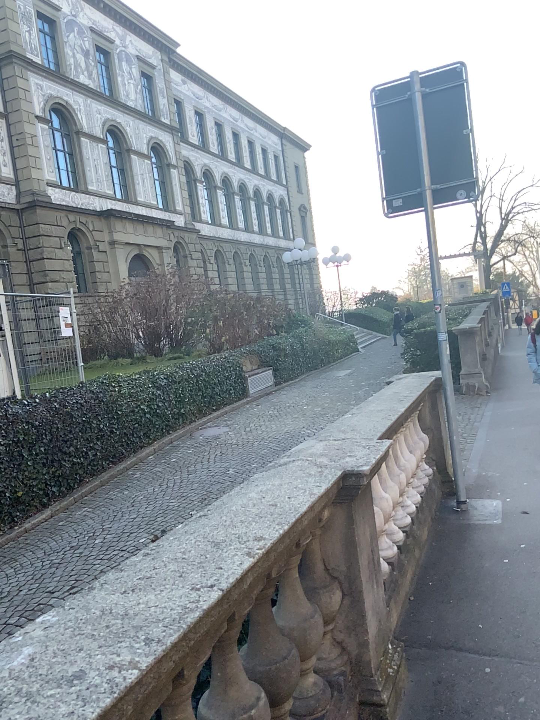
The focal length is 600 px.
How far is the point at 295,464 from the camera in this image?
7.29 ft

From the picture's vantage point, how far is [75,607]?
117 cm

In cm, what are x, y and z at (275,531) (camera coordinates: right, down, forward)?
(2, 47, 156)

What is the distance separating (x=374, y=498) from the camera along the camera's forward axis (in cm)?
269

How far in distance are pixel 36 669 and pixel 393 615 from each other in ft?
7.82

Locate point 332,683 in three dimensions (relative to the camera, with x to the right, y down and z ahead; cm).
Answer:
(23, 122, 219)

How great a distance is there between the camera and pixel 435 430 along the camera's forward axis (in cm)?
489

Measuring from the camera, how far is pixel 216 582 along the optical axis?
126 cm

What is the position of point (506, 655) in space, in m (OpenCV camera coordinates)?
(1.09, 1.39, 2.73)

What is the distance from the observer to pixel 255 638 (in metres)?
1.77

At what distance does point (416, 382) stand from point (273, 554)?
9.14 ft

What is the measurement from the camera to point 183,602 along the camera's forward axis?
1.17 m

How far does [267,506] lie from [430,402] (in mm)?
3276

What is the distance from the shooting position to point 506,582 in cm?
343

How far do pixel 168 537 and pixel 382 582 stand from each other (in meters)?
1.78

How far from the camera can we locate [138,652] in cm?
101
